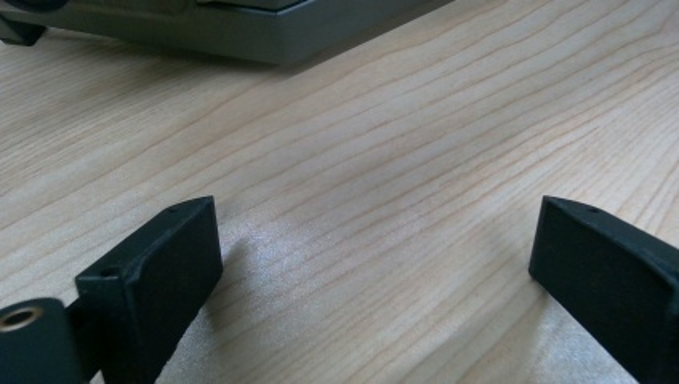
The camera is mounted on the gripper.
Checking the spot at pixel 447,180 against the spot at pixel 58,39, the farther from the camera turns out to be the spot at pixel 58,39.
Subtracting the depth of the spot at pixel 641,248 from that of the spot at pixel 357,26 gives 6.4 centimetres.
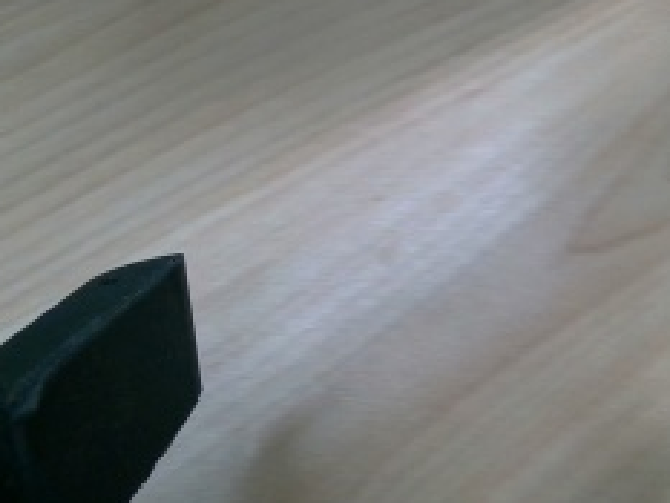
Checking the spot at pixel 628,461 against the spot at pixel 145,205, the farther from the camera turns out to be the spot at pixel 145,205.
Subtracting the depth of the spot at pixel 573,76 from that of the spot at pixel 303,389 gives -4.3 centimetres.
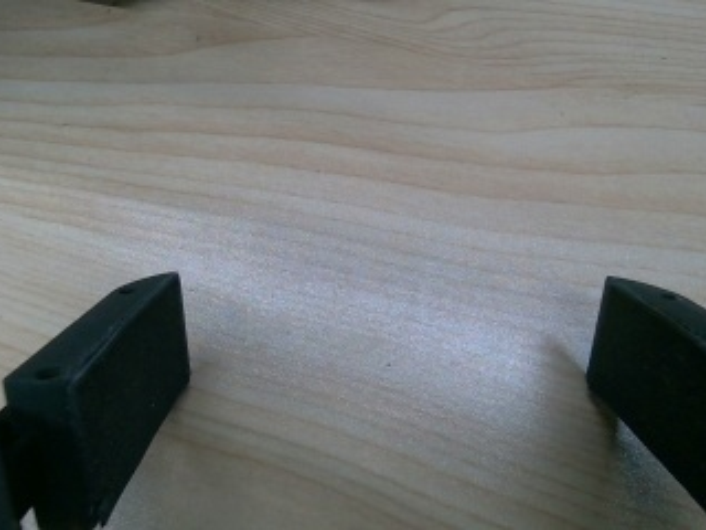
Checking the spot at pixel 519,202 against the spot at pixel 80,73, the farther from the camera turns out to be the spot at pixel 80,73.
